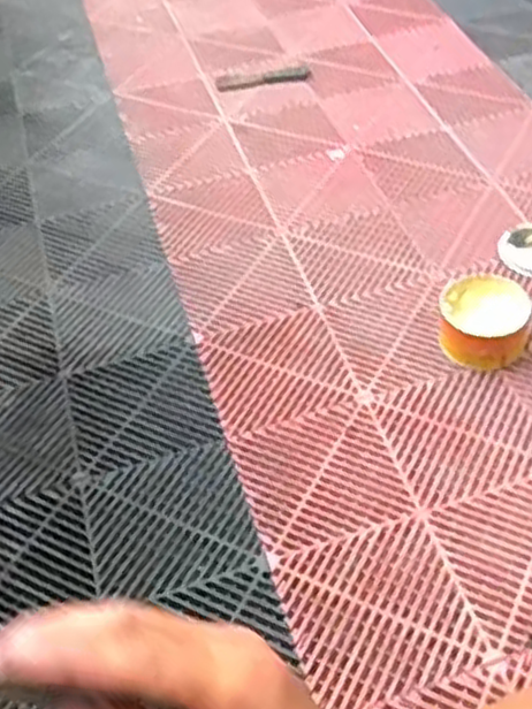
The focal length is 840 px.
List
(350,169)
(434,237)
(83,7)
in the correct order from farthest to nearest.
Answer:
(83,7) > (350,169) > (434,237)

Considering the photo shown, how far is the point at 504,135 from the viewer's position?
158.9 centimetres

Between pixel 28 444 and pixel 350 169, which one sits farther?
pixel 350 169

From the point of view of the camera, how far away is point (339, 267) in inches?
53.90

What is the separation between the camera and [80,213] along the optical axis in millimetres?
1564

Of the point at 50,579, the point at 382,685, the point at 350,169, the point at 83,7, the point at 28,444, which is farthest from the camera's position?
the point at 83,7

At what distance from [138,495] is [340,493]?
259 mm

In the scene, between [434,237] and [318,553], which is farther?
[434,237]

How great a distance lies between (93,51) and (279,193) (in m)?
0.863

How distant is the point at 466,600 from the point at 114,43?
1692mm

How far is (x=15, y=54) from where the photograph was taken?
6.981 feet

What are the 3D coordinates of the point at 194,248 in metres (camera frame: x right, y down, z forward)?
(-0.123, -0.183, 1.443)

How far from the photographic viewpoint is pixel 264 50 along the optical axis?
6.375ft

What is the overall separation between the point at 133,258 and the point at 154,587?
2.072ft

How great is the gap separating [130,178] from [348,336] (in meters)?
0.617

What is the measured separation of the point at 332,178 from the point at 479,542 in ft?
2.608

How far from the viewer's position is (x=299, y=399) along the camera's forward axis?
1.165 meters

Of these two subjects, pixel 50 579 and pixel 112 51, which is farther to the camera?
pixel 112 51

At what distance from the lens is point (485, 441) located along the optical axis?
108.3 cm

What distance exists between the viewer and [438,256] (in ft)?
4.541

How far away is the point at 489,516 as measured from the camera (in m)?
1.012

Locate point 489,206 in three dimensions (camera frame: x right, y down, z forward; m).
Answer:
(0.395, -0.260, 1.449)

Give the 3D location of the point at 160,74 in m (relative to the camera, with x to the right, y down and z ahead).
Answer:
(-0.242, -0.648, 1.942)
